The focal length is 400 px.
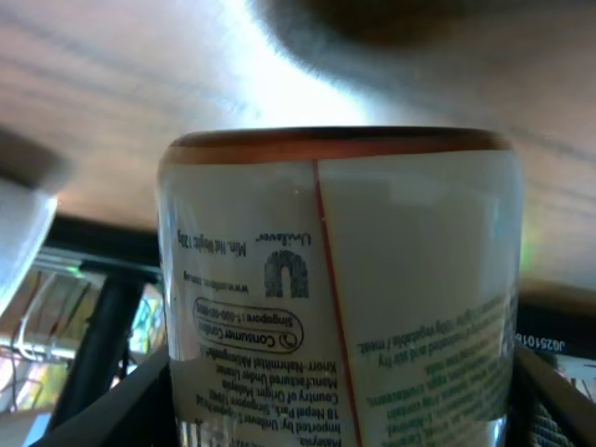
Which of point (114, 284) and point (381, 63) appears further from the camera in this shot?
point (114, 284)

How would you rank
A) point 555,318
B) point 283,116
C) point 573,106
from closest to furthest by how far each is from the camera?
point 573,106, point 283,116, point 555,318

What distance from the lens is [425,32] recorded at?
0.087 meters

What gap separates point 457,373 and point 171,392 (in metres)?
0.049

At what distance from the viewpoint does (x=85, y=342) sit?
0.251m

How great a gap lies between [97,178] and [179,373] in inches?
5.58

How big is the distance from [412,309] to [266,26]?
7.4cm

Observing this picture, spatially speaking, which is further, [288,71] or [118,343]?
[118,343]

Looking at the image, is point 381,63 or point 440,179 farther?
point 381,63

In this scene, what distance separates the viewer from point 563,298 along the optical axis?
223 millimetres

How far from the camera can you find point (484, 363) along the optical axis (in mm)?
63

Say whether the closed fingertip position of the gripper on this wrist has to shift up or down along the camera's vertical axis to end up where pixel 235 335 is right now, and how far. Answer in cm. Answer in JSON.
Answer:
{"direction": "up", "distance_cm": 1.8}

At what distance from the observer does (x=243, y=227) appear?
5.6cm

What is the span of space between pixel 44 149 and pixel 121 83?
6.9 cm

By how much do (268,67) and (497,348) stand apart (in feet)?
0.278

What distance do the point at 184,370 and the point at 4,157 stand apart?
165 mm

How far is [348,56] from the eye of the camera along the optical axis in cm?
9.8

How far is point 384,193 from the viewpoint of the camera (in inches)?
2.08

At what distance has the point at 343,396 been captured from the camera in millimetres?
56

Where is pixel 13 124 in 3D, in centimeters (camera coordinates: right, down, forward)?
(-10.5, -3.7, 15.7)

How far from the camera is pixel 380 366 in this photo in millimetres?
56

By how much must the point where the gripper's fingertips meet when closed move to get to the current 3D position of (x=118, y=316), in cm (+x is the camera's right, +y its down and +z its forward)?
(-11.7, 2.2, 16.2)

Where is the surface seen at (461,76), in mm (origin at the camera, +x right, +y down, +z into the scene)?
(40, -36, 96)

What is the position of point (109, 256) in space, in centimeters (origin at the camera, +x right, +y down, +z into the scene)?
(-10.9, 1.9, 24.4)

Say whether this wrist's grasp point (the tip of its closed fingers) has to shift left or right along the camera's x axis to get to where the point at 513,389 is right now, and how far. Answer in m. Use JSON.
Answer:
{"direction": "right", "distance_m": 0.028}

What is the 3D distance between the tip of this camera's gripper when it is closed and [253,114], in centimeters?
7.7

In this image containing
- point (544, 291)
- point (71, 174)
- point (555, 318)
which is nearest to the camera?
point (71, 174)
